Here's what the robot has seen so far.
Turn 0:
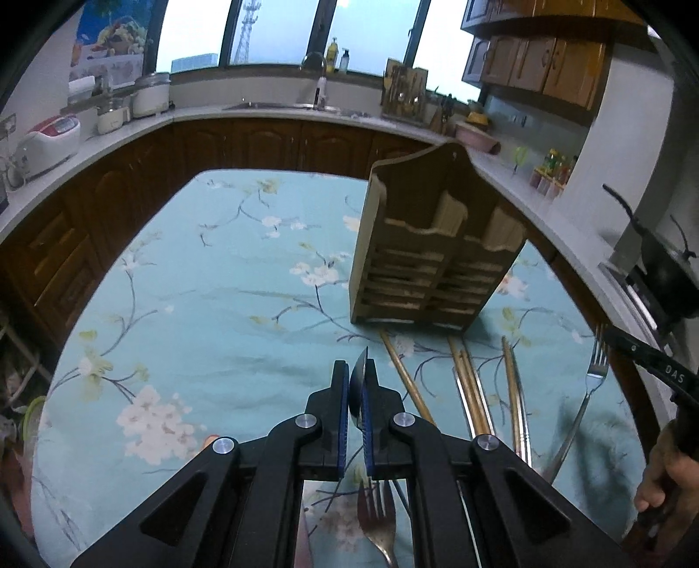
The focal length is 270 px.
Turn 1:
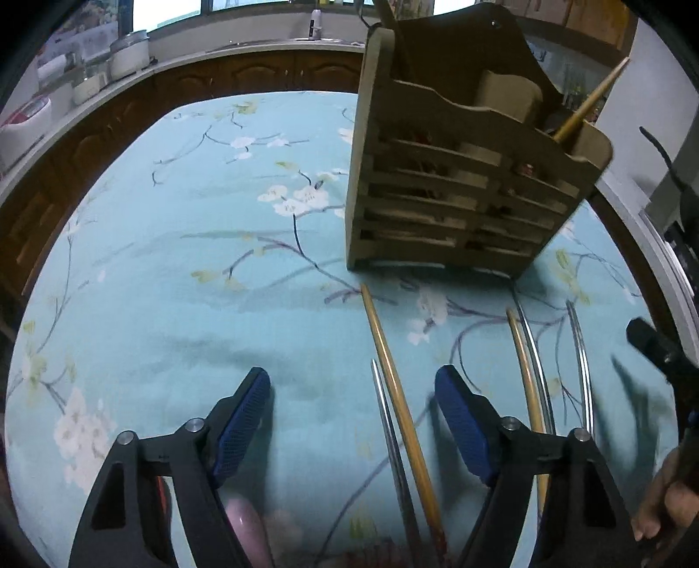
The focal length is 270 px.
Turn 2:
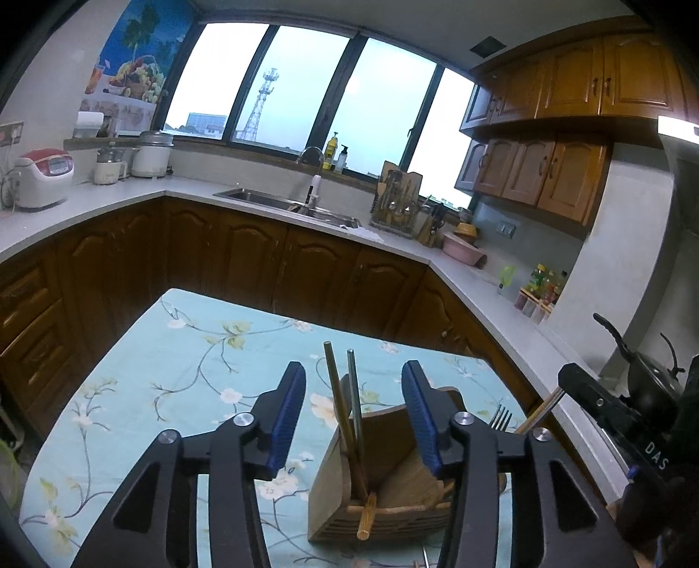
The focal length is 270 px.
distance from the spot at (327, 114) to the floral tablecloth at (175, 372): 225.3cm
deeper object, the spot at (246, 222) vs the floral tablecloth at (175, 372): the spot at (246, 222)
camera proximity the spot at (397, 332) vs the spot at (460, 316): the spot at (460, 316)
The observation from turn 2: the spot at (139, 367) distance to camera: 31.6cm
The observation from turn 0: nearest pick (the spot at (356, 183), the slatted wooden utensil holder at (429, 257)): the slatted wooden utensil holder at (429, 257)
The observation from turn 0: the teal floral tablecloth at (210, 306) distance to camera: 27.8cm
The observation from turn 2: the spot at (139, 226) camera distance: 107.4cm
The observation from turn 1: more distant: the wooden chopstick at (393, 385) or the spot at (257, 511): the wooden chopstick at (393, 385)
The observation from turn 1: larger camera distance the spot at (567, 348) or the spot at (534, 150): the spot at (567, 348)
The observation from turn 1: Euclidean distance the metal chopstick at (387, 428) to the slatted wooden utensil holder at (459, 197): 13.7cm
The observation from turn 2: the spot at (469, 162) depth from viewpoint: 202.3cm
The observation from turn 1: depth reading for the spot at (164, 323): 14.7cm
